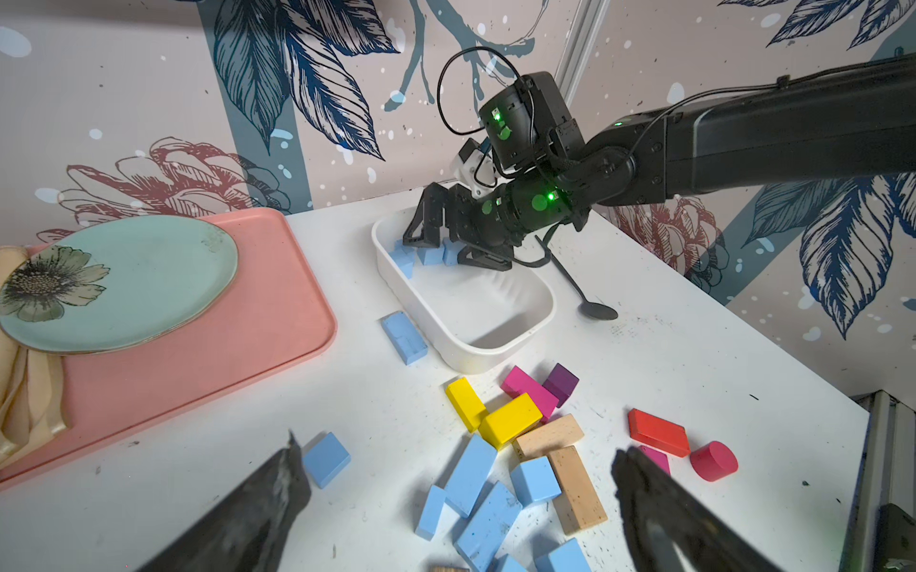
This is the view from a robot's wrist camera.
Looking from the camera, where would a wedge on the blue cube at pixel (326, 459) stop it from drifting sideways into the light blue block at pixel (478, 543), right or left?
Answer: right
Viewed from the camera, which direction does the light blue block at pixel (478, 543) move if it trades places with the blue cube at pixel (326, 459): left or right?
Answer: left
